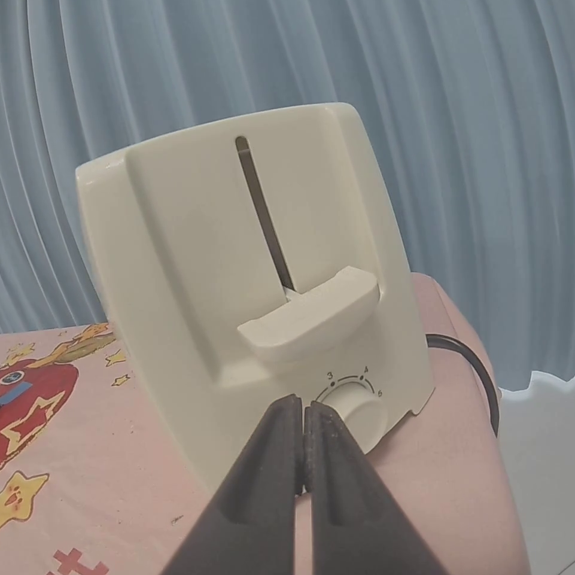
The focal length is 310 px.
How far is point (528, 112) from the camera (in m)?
0.650
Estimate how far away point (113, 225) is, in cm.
8.0
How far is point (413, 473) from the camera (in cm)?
11.4
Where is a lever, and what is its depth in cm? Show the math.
Position in the image: (307, 318)
Edges: (250, 349), (378, 285)
Size in pixels = √((378 - 250)² + (349 - 285)²) = 143 px
Real size ≈ 4.5 cm
Depth = focal length · real size / size in pixels = 310 · 4.5 / 143 = 9.8 cm
